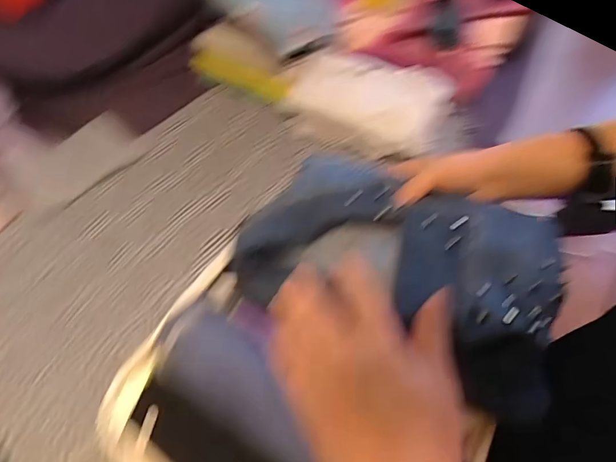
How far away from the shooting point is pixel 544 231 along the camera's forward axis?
38.8 centimetres

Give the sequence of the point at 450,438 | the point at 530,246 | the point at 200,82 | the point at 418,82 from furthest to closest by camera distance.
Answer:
1. the point at 200,82
2. the point at 418,82
3. the point at 530,246
4. the point at 450,438

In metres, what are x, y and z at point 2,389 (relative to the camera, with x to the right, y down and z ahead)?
(-0.471, 0.244, 0.649)

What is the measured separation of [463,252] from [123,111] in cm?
109.0

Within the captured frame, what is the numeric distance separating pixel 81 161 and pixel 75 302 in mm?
397

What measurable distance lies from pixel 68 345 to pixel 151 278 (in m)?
0.172

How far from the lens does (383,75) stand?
889mm

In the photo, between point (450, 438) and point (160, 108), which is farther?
point (160, 108)

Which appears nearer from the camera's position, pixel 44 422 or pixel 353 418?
pixel 353 418

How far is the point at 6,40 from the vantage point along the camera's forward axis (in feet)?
3.125

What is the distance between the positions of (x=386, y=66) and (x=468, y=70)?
6.93 inches

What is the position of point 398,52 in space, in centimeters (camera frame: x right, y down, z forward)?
(20.1, -39.6, 93.3)

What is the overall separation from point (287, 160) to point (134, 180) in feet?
1.117

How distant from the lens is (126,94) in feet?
3.647

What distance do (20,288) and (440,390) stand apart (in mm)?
828

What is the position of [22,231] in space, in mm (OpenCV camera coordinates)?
(-551, 2, 812)

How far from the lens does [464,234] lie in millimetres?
378

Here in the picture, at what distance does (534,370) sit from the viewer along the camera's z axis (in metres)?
0.315

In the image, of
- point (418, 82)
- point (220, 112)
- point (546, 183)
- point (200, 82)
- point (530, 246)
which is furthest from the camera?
point (200, 82)

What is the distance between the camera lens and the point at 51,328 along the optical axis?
72.5 cm

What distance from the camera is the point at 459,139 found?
91.9 cm

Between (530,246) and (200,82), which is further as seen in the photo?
(200,82)

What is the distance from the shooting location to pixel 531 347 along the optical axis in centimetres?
31.1
